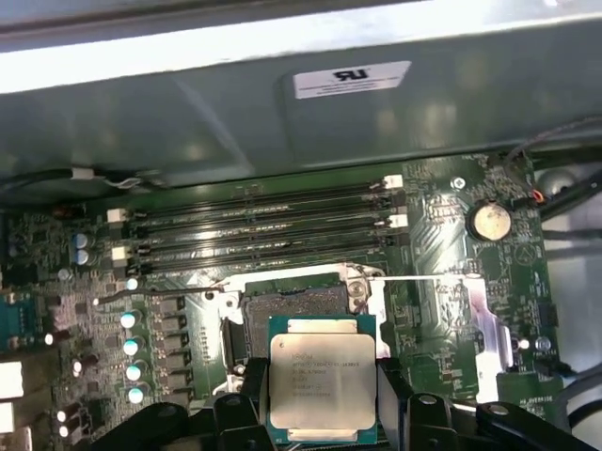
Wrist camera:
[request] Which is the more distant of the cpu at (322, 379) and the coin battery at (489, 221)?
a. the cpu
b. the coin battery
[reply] b.
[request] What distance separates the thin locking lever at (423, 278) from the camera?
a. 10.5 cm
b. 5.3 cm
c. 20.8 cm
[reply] c.
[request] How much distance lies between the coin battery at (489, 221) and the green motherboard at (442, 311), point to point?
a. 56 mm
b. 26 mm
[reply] a.
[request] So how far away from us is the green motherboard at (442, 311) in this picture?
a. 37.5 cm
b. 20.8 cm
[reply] b.
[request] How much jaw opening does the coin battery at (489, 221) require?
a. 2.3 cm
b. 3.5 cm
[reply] a.
